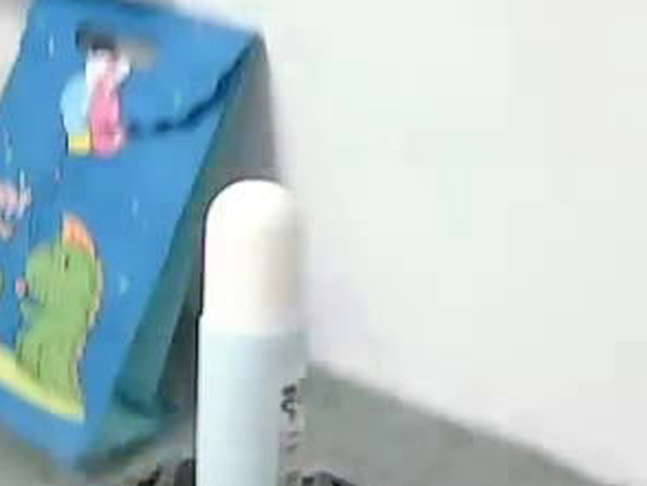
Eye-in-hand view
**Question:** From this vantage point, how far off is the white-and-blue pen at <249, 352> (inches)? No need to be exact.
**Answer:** 5 in

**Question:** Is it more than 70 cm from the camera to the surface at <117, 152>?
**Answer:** no

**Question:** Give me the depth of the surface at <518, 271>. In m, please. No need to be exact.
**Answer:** 0.50 m

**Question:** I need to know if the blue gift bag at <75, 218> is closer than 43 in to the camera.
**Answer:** yes

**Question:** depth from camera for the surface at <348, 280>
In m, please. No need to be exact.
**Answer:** 0.57 m

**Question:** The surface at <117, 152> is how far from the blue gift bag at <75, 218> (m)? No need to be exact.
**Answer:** 0.05 m

